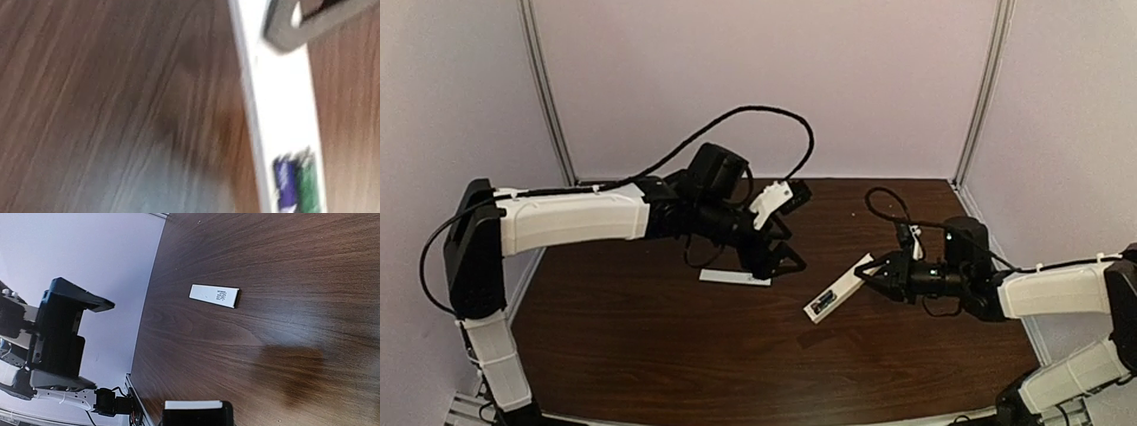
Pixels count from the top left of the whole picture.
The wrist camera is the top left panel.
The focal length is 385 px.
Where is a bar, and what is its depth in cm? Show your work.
Location: (272, 86)
Edge pixels: (245, 118), (315, 107)
Size in the image = √((315 - 245)² + (118 - 107)²) = 71 px
Physical size ≈ 3.4 cm
Distance from the camera = focal length · physical size / size in the image = 385 · 3.4 / 71 = 18.4 cm
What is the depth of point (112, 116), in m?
0.30
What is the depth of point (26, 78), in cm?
31.4
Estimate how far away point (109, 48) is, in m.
0.34
